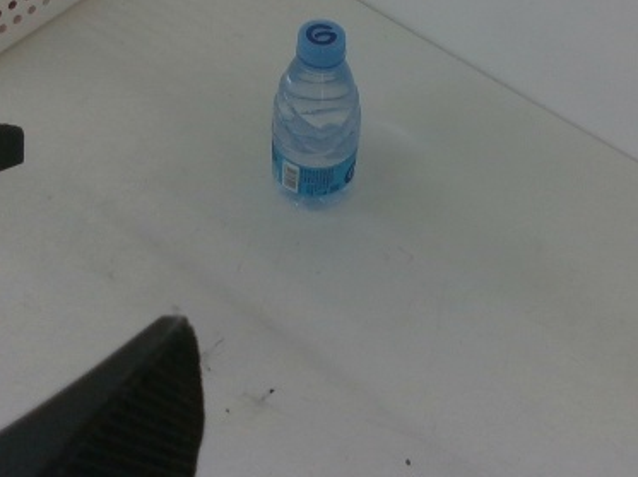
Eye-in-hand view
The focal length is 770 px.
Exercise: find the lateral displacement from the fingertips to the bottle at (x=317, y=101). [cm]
Left 6.1 centimeters.
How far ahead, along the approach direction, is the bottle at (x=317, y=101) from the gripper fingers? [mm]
406 millimeters.
